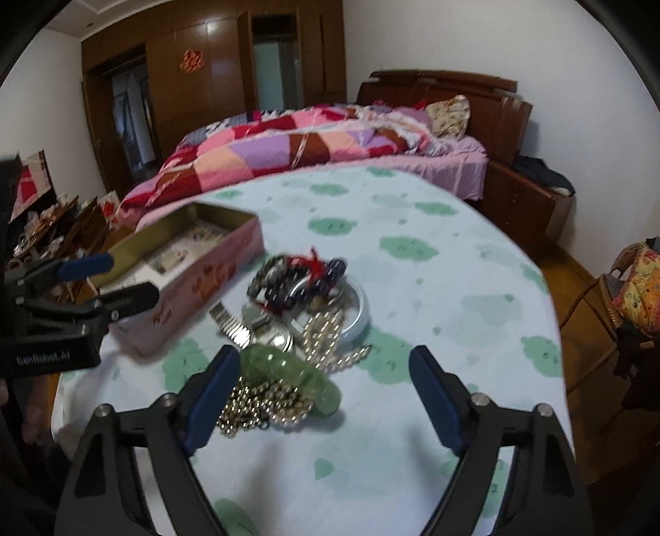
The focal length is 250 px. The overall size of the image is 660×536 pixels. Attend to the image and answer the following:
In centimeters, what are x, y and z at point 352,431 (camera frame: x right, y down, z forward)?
(1.9, 9.4, 13.8)

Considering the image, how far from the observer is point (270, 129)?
1.070 m

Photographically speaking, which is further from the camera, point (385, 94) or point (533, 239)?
point (385, 94)

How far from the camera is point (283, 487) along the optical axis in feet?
0.357

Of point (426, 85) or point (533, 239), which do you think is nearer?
point (533, 239)

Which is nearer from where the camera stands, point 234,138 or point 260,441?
point 260,441

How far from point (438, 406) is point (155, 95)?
11.786 ft

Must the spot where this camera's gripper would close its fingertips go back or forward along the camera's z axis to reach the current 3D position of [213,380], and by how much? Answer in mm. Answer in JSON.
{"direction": "back", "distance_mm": 47}

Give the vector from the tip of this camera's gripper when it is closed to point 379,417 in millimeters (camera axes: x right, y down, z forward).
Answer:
(36, 51, 15)

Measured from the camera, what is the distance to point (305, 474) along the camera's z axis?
116 mm

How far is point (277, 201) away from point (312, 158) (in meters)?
0.682

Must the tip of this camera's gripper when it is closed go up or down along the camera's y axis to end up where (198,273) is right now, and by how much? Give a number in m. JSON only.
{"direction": "up", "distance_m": 0.044}

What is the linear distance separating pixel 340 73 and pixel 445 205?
11.665ft

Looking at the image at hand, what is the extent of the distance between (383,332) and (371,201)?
9.41 inches

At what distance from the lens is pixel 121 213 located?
74.8 centimetres

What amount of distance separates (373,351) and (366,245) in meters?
0.142

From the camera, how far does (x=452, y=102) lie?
4.054 ft

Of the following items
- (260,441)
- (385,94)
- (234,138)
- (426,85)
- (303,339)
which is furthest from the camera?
(385,94)

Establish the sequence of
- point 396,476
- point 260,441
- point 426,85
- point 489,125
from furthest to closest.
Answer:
point 426,85, point 489,125, point 260,441, point 396,476

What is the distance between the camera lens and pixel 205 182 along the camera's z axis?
82.8 centimetres

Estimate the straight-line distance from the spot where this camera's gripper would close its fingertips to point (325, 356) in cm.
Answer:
4.5

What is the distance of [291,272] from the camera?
0.772ft

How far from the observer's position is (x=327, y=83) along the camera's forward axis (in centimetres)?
263.8

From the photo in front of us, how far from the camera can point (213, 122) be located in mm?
2511

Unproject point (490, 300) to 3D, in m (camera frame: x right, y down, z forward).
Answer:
(0.164, 0.019, 0.206)

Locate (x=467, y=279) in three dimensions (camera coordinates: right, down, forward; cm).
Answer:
(15.2, -0.2, 23.3)

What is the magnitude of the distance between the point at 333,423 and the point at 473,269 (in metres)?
0.215
